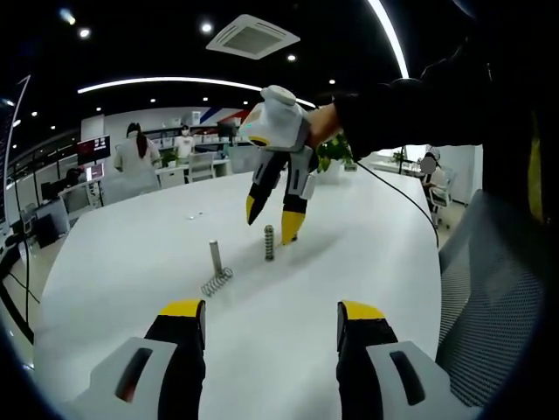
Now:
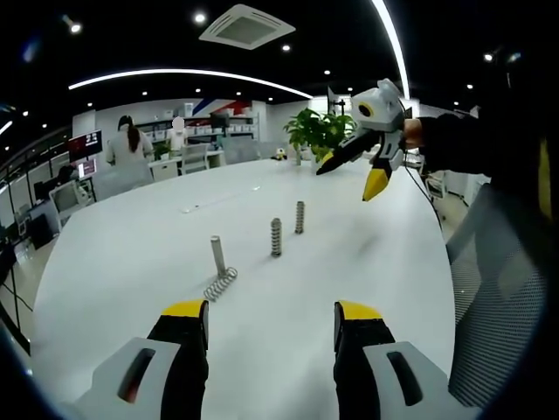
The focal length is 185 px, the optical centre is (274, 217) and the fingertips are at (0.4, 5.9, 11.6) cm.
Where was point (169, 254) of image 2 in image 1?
[172, 255]
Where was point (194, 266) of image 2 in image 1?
[194, 268]
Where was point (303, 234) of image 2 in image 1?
[297, 241]
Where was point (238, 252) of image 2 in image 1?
[236, 255]
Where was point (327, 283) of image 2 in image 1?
[323, 285]
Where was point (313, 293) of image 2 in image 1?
[309, 296]
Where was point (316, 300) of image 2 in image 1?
[313, 303]
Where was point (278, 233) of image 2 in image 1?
[271, 238]
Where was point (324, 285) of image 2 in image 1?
[319, 288]
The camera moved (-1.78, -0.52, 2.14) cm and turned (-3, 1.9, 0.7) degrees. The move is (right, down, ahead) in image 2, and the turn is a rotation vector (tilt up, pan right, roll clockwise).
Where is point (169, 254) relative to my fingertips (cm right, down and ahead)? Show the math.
Same point in image 1: (172, 255)
Lens distortion: too large to triangulate
Depth ≈ 26.9 cm
Right of the camera ≈ -17.7 cm
Down from the camera ≈ 6.1 cm
From the fingertips = (right, down, depth) - fingertips = (-17.7, 6.1, 26.9) - (0.4, 5.9, 11.6) = (-18.1, 0.2, 15.3) cm
Between the fingers? no
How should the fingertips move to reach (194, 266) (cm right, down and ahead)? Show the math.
Same point in image 1: (194, 268)
Lens distortion: small
With the camera's turn undone = (194, 268) rotated by (3, -1.9, -0.7) degrees = (188, 259)
Disparity in y = 259 - 266 = -7 px, too small to triangulate
Depth ≈ 24.5 cm
Right of the camera ≈ -11.7 cm
Down from the camera ≈ 7.1 cm
From the fingertips = (right, down, depth) - fingertips = (-11.7, 7.1, 24.5) - (0.4, 5.9, 11.6) = (-12.1, 1.2, 12.9) cm
Between the fingers? no
